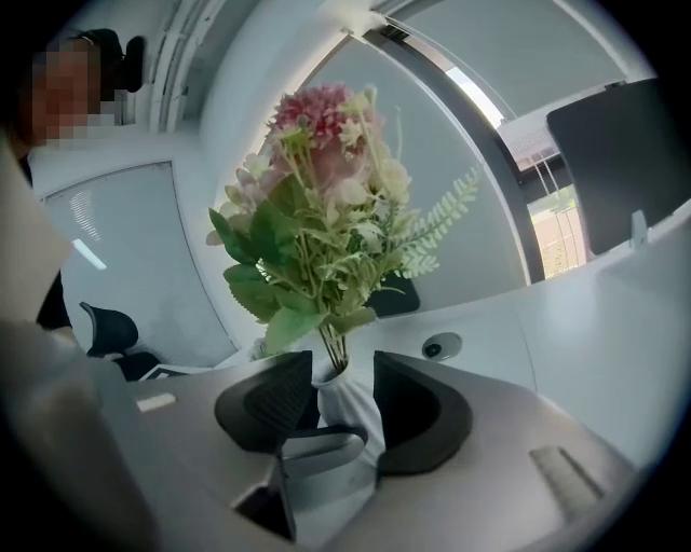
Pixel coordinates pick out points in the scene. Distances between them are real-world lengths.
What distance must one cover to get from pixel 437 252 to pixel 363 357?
1.089 ft

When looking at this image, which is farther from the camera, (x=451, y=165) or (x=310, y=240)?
(x=451, y=165)

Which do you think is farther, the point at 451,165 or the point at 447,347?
the point at 451,165

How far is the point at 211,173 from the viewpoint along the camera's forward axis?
87.9 cm

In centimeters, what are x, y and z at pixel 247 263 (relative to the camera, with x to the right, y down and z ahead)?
(-6.5, -0.6, 10.1)

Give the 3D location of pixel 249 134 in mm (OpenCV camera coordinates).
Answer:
(-477, -706, 614)

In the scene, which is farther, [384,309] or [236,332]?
[236,332]

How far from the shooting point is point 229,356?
0.833 m

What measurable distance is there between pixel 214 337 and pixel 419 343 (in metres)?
1.117

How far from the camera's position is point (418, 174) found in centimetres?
38.2

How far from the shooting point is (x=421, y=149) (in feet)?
1.151

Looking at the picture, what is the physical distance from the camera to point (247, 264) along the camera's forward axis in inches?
4.00

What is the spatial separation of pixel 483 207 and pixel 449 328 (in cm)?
31.4

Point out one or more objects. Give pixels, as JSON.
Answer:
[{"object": "swivel chair", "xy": [107, 327]}, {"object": "cable port", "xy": [437, 347]}]

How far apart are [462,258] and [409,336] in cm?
26.8

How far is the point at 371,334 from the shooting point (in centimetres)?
37.9

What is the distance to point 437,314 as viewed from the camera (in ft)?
1.031

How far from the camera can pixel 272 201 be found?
92 millimetres
